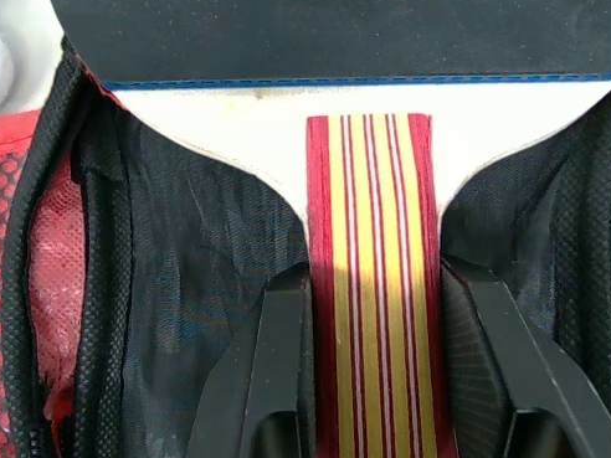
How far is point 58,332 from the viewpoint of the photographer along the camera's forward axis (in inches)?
4.63

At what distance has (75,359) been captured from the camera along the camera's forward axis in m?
0.117

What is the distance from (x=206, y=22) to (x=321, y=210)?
5.1 cm

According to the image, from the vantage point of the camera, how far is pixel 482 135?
10.0 centimetres

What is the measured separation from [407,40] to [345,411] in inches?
3.03

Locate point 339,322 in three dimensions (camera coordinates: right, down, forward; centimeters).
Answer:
(0.6, 1.6, 8.3)

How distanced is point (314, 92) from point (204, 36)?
1.08 inches

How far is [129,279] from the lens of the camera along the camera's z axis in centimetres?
12.1

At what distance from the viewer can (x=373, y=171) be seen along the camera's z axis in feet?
0.306

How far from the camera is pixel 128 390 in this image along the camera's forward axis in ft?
0.383

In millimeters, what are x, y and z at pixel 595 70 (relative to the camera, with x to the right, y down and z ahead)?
(63, -34, 102)

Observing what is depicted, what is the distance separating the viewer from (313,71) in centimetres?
10.5

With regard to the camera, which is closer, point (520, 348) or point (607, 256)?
point (520, 348)

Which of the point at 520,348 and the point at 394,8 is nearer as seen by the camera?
the point at 520,348

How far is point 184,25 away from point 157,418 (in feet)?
0.293

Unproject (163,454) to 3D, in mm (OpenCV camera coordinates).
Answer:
(-32, 52, 112)

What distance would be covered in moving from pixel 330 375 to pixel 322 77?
0.061 meters

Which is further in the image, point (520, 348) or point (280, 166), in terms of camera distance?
point (280, 166)

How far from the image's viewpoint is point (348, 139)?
0.318ft

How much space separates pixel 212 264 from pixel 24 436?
5.5 cm

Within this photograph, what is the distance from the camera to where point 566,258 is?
109 mm
